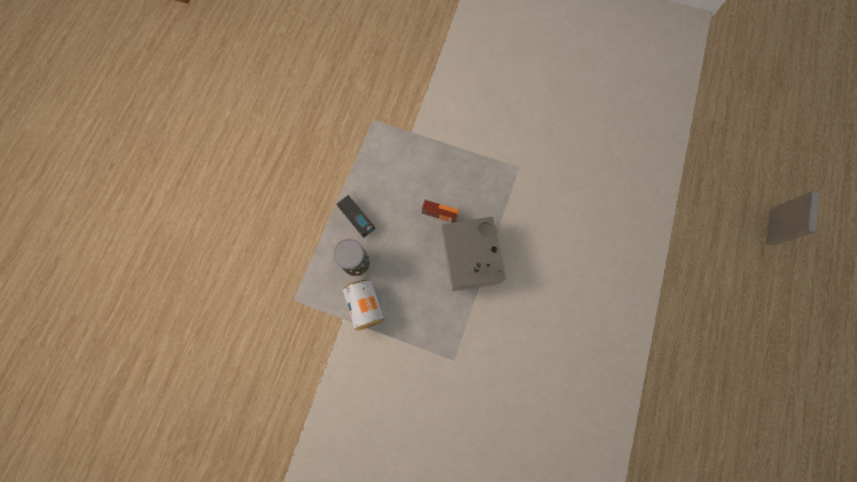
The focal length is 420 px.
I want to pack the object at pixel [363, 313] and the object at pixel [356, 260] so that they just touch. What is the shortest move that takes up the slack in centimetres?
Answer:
2.6
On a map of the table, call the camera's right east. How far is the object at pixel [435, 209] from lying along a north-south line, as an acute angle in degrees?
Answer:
70
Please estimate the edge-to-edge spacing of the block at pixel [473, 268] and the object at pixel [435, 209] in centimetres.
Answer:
1.8
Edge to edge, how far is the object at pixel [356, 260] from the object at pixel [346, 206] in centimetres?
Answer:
3.2
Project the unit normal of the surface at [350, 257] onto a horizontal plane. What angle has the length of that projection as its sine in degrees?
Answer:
1
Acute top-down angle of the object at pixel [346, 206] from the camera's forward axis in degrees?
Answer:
37
